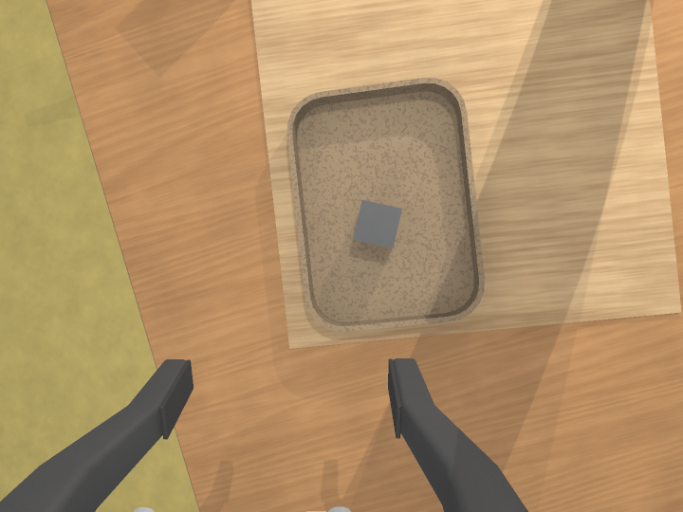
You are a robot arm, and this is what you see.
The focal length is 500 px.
- sensor-to-block seen at (378, 224) distance: 40.1 centimetres.
- the tray seen at (393, 167) depth (from camera): 43.2 centimetres.
- distance from camera to pixel (378, 34): 43.4 centimetres.
- pixel (298, 381) distance from lens: 44.8 centimetres.
- camera-nearest of pixel (50, 60) and pixel (409, 154): Pixel (409, 154).
- range to pixel (524, 131): 42.5 centimetres.
